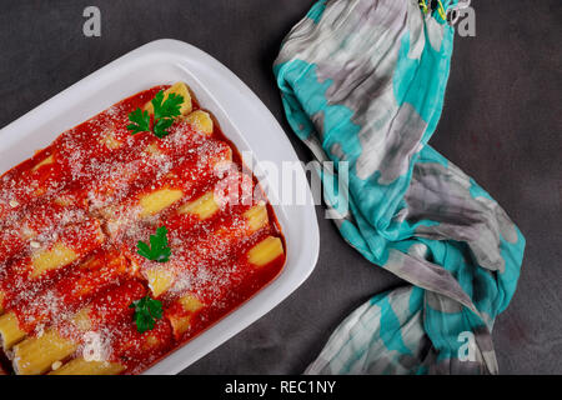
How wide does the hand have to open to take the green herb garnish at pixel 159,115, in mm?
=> 32 mm.
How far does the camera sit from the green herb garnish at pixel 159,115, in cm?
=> 64.8 cm.
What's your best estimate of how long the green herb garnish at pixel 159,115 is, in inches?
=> 2.1 in.
